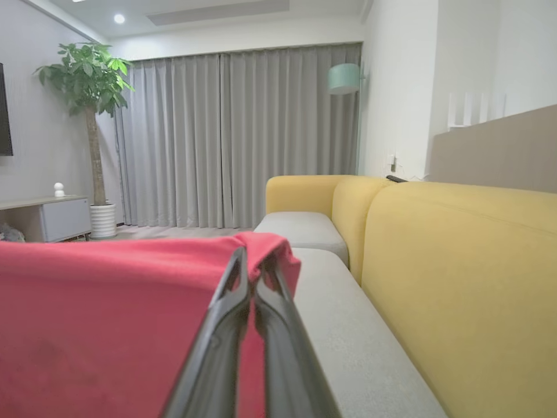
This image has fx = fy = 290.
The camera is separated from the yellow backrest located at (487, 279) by 467mm.
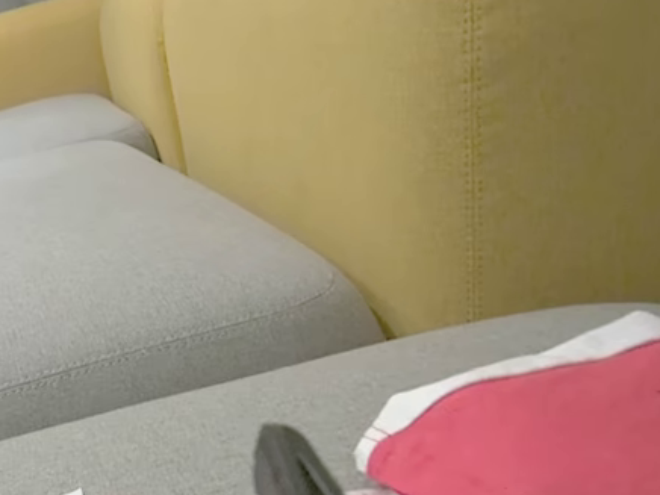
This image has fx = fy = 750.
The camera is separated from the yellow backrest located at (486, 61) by 548mm.
